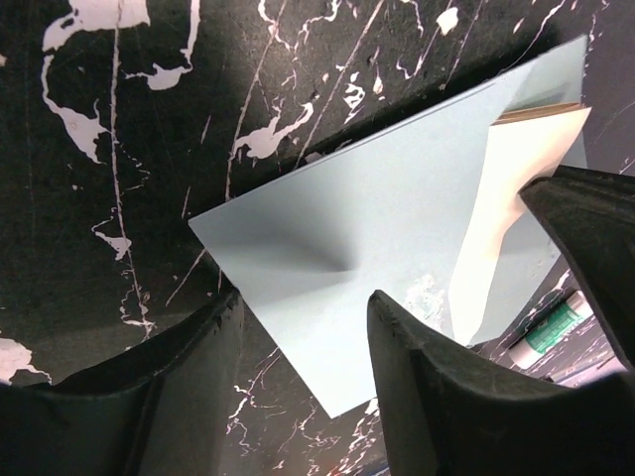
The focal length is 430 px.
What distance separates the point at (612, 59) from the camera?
15.2 cm
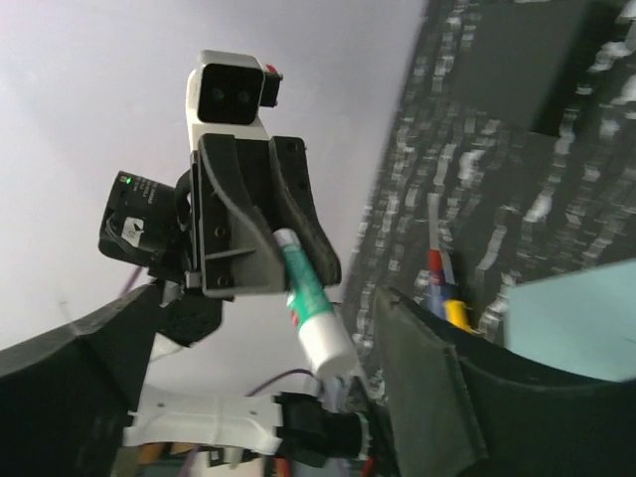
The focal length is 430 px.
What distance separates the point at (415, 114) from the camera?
64.1 cm
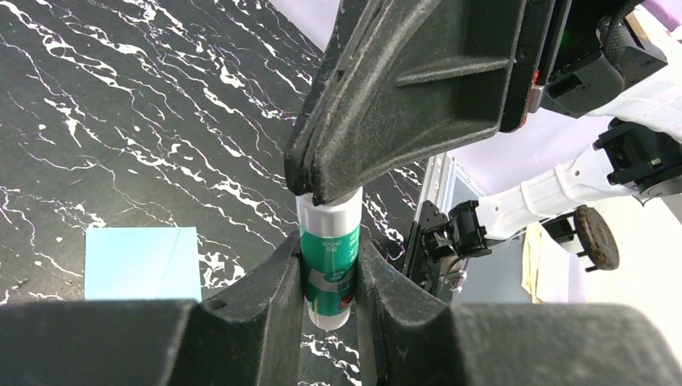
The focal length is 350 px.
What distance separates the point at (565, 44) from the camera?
19.4 cm
